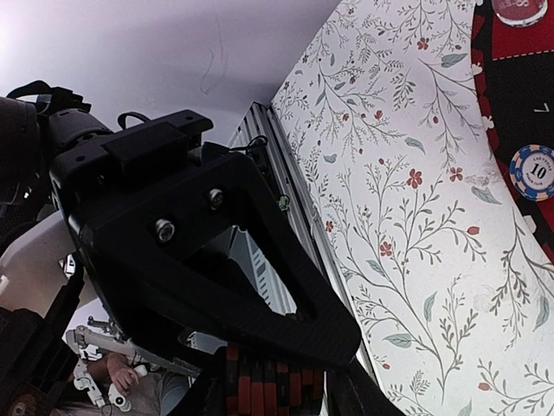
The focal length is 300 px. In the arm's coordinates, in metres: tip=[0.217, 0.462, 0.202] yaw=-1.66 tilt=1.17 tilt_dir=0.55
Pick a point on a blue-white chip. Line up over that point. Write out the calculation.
Blue-white chip: pixel (531, 166)
Where the gripper would land: (471, 318)
Gap right in the picture ≈ 0.082 m
Gap up in the picture ≈ 0.097 m
Picture right, in the arm's axes = (cos(yaw), sin(yaw)) = (cos(-1.66), sin(-1.66)) = (-0.089, -0.996)
Picture up, in the arm's axes = (-sin(yaw), cos(yaw)) = (0.996, -0.089)
Move = gap right · picture right + gap up · picture up = 0.082 · (-0.089, -0.996) + 0.097 · (0.996, -0.089) = (0.089, -0.090) m
Target = tip + move = (0.217, 0.462) + (0.089, -0.090) = (0.306, 0.372) m
Length of the move = √(0.089² + (-0.090)²) = 0.127 m
Already lined up (within 0.02 m)? 0.127 ≥ 0.02, so no
